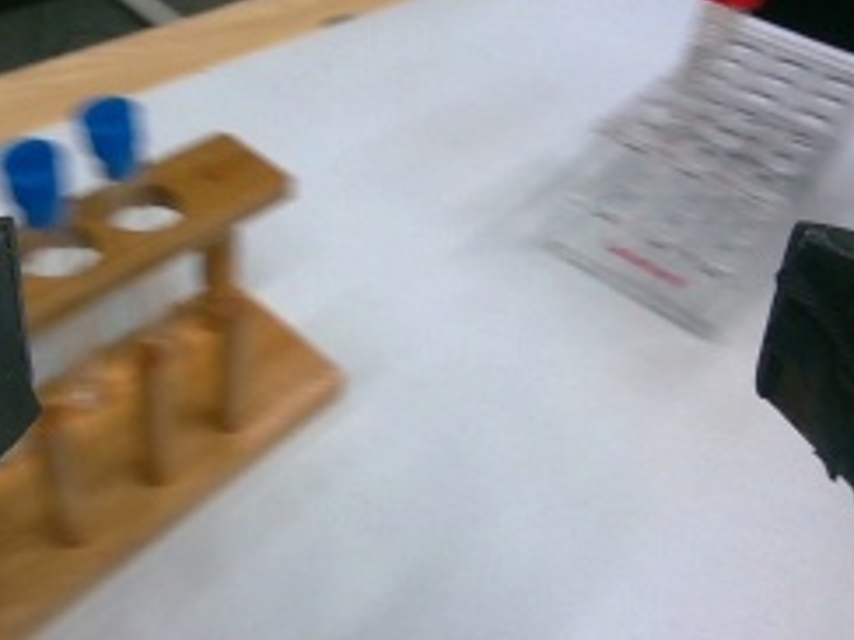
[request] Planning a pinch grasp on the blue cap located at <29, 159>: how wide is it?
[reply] 1.3 cm
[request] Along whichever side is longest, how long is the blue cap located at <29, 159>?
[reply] 2.1 cm
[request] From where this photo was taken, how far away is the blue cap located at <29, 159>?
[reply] 18.4 cm
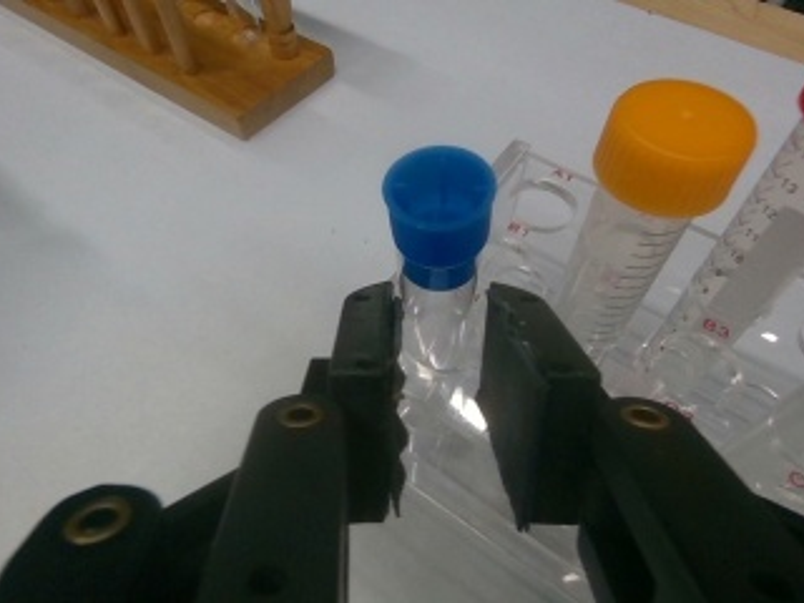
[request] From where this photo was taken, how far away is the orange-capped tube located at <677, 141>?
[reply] 7.7 cm
